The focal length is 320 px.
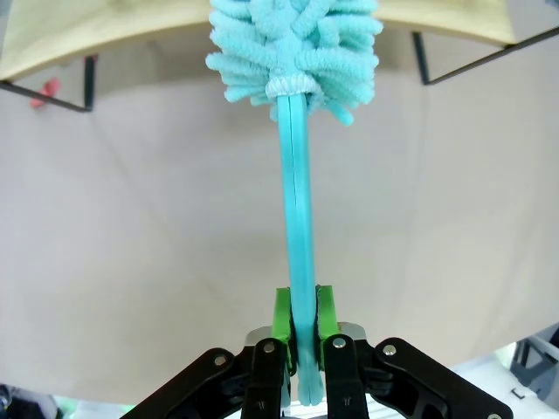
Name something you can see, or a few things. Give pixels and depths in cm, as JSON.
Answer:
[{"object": "teal duster", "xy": [297, 51], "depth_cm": 10.6}]

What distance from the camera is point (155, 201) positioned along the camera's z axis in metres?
0.326

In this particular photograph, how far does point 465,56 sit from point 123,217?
0.472 metres

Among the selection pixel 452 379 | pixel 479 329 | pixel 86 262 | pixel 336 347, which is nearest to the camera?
pixel 452 379

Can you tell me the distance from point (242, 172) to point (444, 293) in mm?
299

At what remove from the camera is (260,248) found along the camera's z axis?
13.52 inches

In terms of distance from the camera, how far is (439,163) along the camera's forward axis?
350 millimetres

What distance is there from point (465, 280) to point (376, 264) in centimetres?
14.2

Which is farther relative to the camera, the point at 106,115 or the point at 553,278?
the point at 553,278

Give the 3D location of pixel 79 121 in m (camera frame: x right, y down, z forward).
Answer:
(-0.236, -0.108, 0.304)

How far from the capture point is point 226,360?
98 mm

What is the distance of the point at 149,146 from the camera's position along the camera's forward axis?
1.040ft

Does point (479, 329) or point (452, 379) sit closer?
point (452, 379)

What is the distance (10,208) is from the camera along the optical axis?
1.005 ft

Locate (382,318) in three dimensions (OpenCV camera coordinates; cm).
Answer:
(12.3, 12.9, 37.0)

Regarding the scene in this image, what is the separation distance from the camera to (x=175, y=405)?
7.9cm

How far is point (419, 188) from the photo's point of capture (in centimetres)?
35.1

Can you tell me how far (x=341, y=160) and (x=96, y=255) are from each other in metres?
0.303
